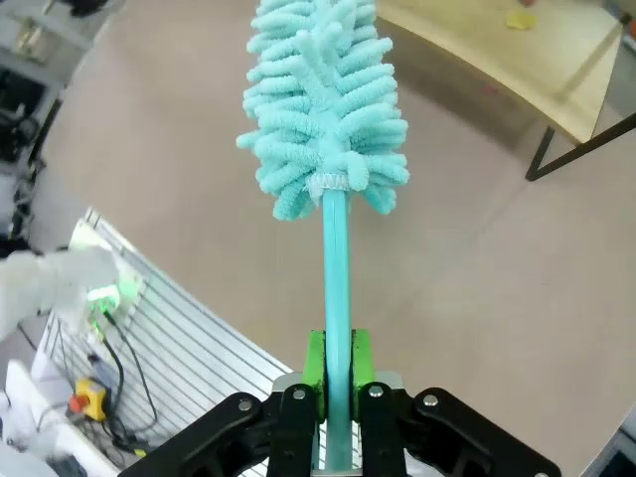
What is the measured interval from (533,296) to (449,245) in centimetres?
12.9

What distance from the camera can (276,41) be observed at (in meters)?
0.132

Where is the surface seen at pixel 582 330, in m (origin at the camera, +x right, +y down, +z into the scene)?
(0.356, 0.106, 0.371)

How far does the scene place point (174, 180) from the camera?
0.548m

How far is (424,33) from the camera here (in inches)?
11.92

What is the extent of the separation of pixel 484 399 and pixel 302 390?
415mm

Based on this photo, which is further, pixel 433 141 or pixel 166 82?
pixel 166 82

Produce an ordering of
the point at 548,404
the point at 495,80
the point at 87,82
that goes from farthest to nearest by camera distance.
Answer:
the point at 87,82 > the point at 548,404 > the point at 495,80

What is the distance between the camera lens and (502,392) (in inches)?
15.94

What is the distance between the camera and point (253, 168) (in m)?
0.505

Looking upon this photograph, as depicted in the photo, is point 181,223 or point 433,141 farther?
point 181,223

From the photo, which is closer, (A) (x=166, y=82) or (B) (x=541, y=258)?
(B) (x=541, y=258)

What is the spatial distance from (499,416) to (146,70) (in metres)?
0.804

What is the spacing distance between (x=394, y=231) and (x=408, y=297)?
0.086 m

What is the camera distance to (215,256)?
1.723ft

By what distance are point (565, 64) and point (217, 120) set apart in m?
0.474

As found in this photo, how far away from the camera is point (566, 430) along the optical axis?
1.220 feet

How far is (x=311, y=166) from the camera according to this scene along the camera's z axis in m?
0.131

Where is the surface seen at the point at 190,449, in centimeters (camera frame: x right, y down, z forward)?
(-3.0, 5.1, 7.9)

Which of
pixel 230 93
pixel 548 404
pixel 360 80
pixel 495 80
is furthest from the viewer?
pixel 230 93

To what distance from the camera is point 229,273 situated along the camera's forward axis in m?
0.519

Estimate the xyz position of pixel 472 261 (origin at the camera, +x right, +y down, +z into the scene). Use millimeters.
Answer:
(201, 16, 418)

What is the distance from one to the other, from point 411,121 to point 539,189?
0.611 feet
